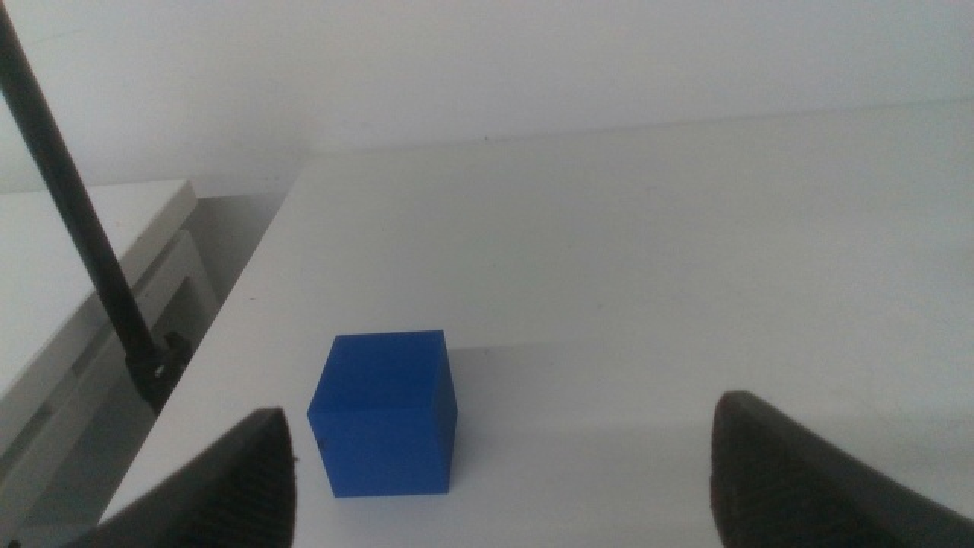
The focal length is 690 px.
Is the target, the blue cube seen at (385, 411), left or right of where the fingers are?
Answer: left
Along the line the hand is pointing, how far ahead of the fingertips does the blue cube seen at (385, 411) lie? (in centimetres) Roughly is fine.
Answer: approximately 12 cm
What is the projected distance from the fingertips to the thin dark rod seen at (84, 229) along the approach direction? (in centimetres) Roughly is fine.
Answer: approximately 28 cm
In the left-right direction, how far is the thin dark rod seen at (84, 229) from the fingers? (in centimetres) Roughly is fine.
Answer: left 24 cm
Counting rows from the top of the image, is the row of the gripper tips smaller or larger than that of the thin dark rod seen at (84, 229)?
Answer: larger
